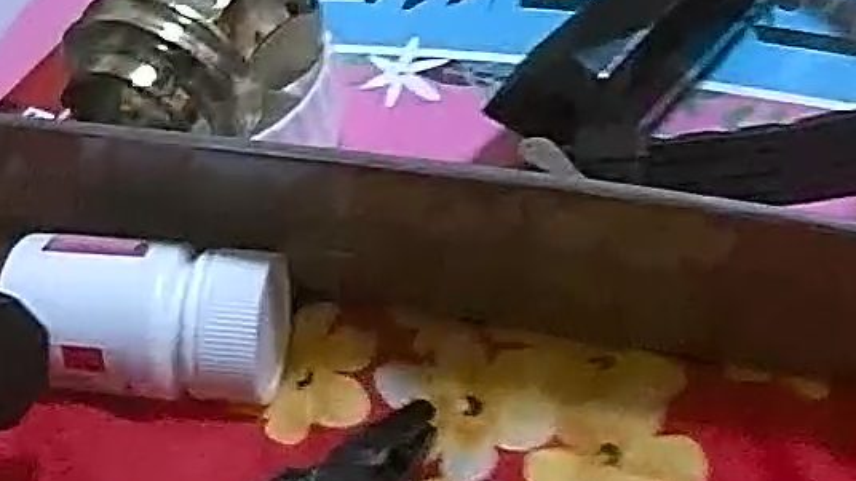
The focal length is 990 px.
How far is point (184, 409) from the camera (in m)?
0.164
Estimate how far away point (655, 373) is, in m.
0.153
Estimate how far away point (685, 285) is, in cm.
13.8
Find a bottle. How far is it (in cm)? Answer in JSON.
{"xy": [136, 314], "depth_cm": 15.6}
